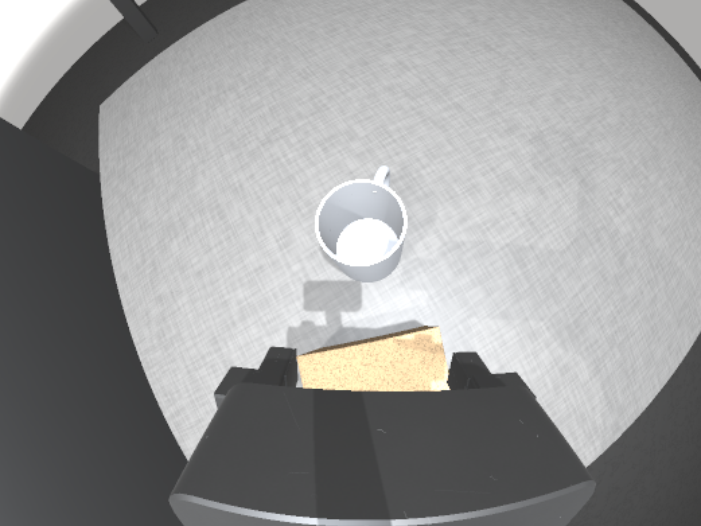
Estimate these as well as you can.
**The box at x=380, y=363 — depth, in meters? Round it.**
0.23 m

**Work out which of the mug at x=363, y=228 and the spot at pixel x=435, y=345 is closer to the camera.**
the spot at pixel x=435, y=345

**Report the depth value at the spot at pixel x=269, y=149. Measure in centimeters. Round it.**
40 cm

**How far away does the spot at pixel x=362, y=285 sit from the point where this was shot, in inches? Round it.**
13 in

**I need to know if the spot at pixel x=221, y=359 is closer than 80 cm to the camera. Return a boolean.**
true

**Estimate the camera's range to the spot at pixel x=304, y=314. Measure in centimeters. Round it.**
34 cm

